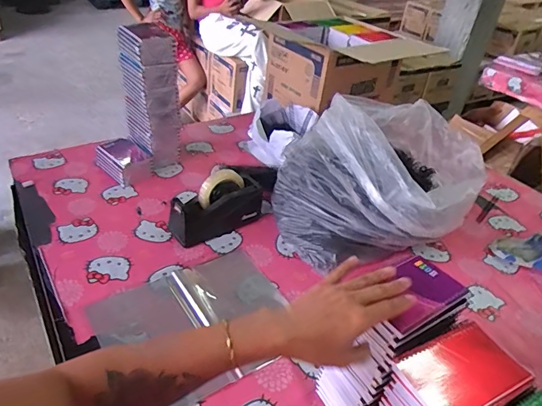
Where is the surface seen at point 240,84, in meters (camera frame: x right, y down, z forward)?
(-0.198, -0.771, 2.779)

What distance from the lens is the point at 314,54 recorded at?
123.4cm

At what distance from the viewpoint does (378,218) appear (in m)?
0.844

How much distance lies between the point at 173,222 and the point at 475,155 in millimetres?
680

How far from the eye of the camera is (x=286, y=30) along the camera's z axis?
4.909 ft

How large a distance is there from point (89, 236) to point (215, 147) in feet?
1.750

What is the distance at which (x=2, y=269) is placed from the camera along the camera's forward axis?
1.976 meters

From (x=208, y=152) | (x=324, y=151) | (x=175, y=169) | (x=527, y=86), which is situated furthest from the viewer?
(x=527, y=86)

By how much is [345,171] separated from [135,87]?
0.556m

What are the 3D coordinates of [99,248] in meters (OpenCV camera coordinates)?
(-0.365, 0.097, 0.889)

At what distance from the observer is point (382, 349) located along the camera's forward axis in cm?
51.1

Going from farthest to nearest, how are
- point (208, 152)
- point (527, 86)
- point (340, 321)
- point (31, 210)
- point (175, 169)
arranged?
1. point (527, 86)
2. point (208, 152)
3. point (175, 169)
4. point (31, 210)
5. point (340, 321)

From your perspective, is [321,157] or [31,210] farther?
[31,210]

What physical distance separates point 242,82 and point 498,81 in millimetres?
1459

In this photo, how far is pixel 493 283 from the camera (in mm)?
942

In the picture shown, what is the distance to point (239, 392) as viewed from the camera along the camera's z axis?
26.14 inches

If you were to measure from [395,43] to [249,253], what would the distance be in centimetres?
79.0

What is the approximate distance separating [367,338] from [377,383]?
7.4 centimetres

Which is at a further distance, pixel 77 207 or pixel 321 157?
pixel 77 207

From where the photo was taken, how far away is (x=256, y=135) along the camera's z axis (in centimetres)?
134.2

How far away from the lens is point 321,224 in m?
0.907

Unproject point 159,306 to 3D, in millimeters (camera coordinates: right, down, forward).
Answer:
(-209, 194, 791)

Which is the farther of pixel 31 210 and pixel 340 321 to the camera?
pixel 31 210
